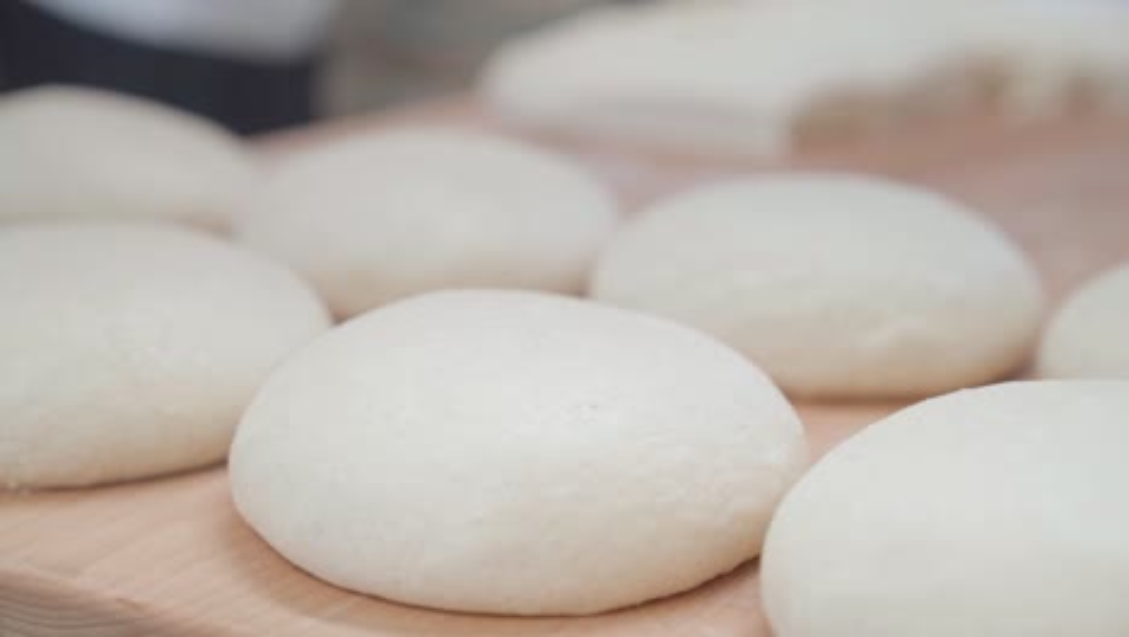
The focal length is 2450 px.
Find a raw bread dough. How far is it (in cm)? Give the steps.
Pixel: (515, 457)
Opposite edges: (235, 452), (804, 457)
Apparent span = sqrt((804 - 235)^2 + (457 - 452)^2) = 569 px
True span ≈ 18.0 cm
Depth = focal length * true span / apparent span = 2450 * 18.0 / 569 = 77.5 cm
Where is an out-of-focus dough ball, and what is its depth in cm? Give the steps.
Pixel: (835, 281)
Opposite edges: (609, 247), (1038, 314)
Apparent span = sqrt((1038 - 609)^2 + (314 - 247)^2) = 434 px
True span ≈ 16.5 cm
Depth = focal length * true span / apparent span = 2450 * 16.5 / 434 = 93.1 cm
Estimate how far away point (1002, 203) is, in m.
1.179
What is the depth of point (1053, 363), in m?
0.903
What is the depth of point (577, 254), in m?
1.033
